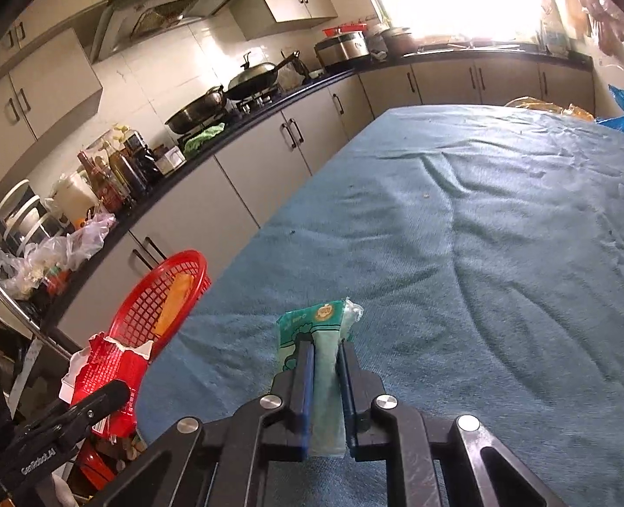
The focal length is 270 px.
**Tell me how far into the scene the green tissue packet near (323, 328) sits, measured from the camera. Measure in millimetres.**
roughly 115 mm

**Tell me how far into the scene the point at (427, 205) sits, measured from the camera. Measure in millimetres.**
roughly 240 mm

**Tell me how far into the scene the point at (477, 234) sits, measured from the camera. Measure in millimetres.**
roughly 190 mm

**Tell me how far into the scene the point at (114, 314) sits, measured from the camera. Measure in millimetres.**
roughly 661 mm

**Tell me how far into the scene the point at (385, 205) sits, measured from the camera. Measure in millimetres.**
roughly 263 mm

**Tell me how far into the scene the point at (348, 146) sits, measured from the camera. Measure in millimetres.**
roughly 426 mm

